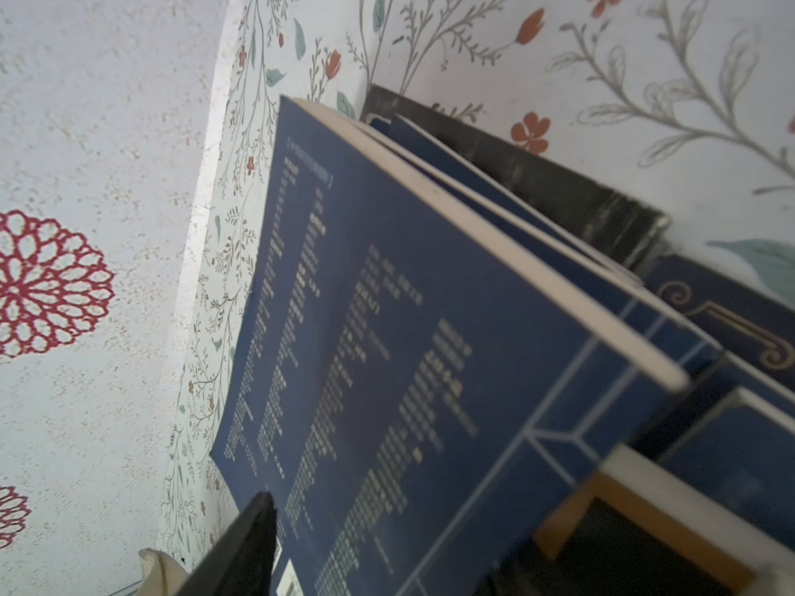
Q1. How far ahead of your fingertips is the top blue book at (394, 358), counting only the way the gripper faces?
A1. ~1.4 cm

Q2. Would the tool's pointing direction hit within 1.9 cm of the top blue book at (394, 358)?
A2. No

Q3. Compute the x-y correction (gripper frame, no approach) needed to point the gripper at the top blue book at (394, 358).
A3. 0.4 cm to the right and 3.7 cm up

